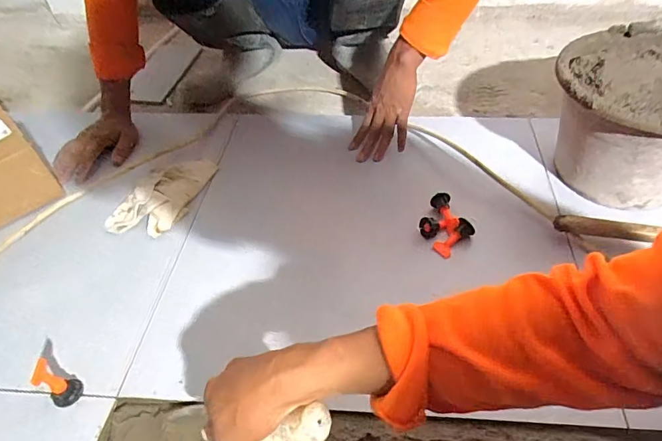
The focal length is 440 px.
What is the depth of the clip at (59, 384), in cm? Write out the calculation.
Edge pixels: (34, 367), (80, 397)
Physical size ≈ 6.5 cm
Size in the image = sqrt((80 - 34)^2 + (397 - 367)^2) = 55 px
Distance = focal length * physical size / size in the image = 440 * 6.5 / 55 = 52.0 cm
